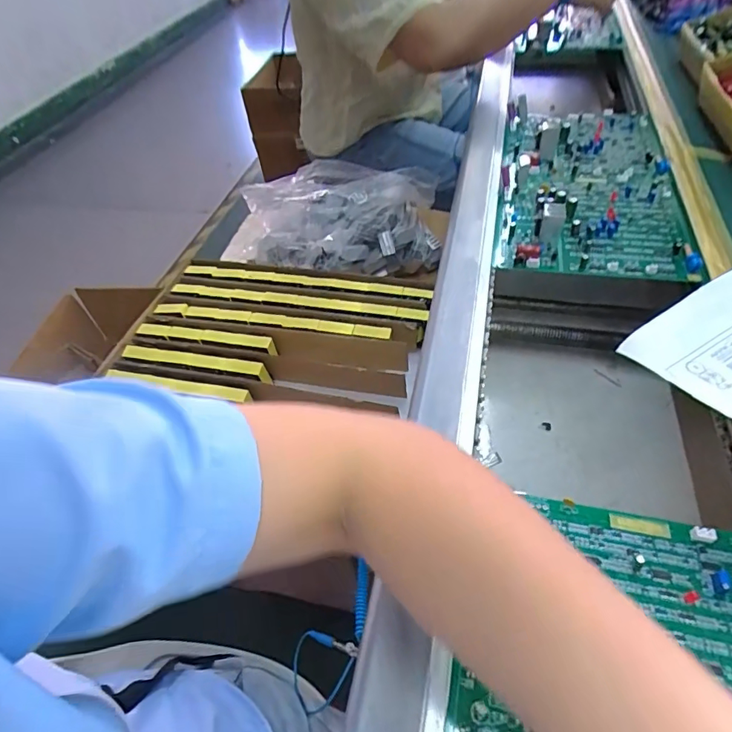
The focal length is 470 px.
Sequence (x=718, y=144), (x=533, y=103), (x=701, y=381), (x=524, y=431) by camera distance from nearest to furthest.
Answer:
(x=701, y=381)
(x=524, y=431)
(x=718, y=144)
(x=533, y=103)

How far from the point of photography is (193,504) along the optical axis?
163 mm

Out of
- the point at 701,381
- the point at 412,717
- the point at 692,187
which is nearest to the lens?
the point at 412,717

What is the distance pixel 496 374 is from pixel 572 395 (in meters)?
0.078

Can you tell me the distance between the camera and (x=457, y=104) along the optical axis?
1158mm

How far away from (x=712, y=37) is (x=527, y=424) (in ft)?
2.326

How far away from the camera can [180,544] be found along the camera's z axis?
0.526 feet

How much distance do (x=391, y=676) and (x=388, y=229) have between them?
0.631m

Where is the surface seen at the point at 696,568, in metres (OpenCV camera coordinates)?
(0.190, 0.117, 0.273)

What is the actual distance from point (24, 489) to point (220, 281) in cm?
53.0

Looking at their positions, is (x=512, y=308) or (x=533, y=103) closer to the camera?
(x=512, y=308)

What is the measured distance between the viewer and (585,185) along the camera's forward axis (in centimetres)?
55.2

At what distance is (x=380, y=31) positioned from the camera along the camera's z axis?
0.710m

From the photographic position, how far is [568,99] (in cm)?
116.5

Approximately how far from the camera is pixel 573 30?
0.920 m

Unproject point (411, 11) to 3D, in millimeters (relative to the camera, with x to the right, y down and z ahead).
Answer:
(68, -527, 703)

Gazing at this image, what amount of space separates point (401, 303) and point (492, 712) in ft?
1.388

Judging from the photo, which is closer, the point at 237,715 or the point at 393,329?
the point at 237,715

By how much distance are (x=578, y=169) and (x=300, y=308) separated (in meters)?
0.378

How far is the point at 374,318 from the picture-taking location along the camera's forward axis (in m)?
0.564

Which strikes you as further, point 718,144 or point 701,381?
point 718,144

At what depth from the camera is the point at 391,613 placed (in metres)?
0.258

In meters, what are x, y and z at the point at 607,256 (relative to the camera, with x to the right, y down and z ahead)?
(0.236, -0.107, 0.463)
